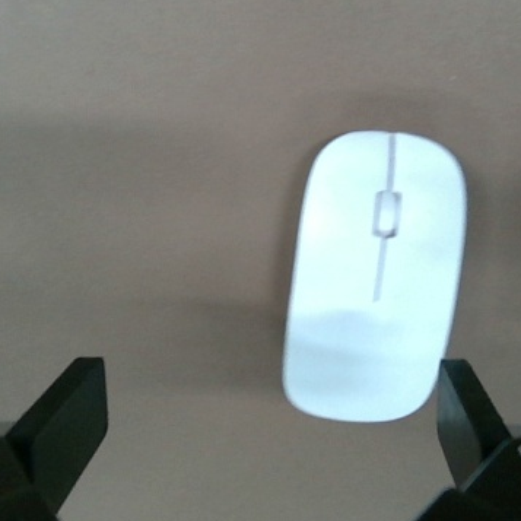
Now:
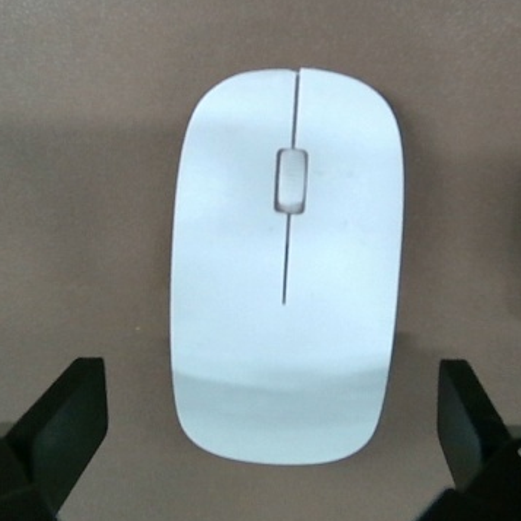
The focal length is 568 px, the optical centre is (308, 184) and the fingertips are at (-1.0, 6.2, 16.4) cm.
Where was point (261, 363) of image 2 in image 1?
[352, 343]
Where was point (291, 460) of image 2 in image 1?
[362, 418]
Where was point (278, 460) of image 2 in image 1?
[353, 418]
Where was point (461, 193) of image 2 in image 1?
[499, 225]
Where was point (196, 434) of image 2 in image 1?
[294, 396]
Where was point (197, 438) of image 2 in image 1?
[295, 399]
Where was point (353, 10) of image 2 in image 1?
[431, 89]
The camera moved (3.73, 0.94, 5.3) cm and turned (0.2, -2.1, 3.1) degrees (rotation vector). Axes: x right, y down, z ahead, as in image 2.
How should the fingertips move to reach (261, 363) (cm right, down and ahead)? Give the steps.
Match in image 1: (352, 343)
Lens distortion: small
Without the rotation = (352, 343) rotated by (-0.2, 2.1, -3.1) degrees = (382, 343)
Disparity in x = 382 − 261 = 121 px
Pixels from centre = 382 − 308 = 74 px
Depth = (focal length × move right − pixels from centre × move ahead) ÷ disparity = (568 × 3.73 − 74 × 5.3) ÷ 121 = (2118.64 − 392.2) ÷ 121 = 1726.44 ÷ 121 = 14.3 cm
Right of the camera = (x − centre x) × depth ÷ focal length = (261 − 308) × 14.3 ÷ 568 = -1.2 cm
Down from the camera = (y − centre y) × depth ÷ focal length = (363 − 184) × 14.3 ÷ 568 = 4.5 cm
Offset = (right, down, depth) − fingertips = (-1.2, 4.5, 14.3) − (-1.0, 6.2, 16.4) = (-0.2, -1.7, -2.1) cm
Would closing now pinch that exact spot? no
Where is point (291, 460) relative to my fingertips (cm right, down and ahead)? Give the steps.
Match in image 1: (362, 418)
Lens distortion: small
Without the rotation = (362, 418) rotated by (-0.2, 2.1, -3.1) degrees = (396, 418)
Disparity in x = 396 − 291 = 105 px
Pixels from centre = 396 − 308 = 88 px
Depth = (focal length × move right − pixels from centre × move ahead) ÷ disparity = (568 × 3.73 − 88 × 5.3) ÷ 105 = (2118.64 − 466.4) ÷ 105 = 1652.24 ÷ 105 = 15.7 cm
Right of the camera = (x − centre x) × depth ÷ focal length = (291 − 308) × 15.7 ÷ 568 = -0.5 cm
Down from the camera = (y − centre y) × depth ÷ focal length = (460 − 184) × 15.7 ÷ 568 = 7.6 cm
Offset = (right, down, depth) − fingertips = (-0.5, 7.6, 15.7) − (-1.0, 6.2, 16.4) = (0.5, 1.4, -0.7) cm
Would closing now pinch that exact spot? maybe
